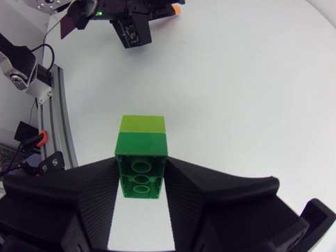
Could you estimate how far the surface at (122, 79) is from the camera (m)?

Its depth is about 0.312 m.

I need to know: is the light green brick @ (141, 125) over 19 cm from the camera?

No

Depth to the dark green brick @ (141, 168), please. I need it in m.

0.109 m.

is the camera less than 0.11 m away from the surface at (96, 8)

No

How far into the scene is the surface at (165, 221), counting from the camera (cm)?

Roughly 22.2 cm.

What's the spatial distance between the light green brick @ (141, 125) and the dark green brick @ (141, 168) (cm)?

About 3.2 cm apart.

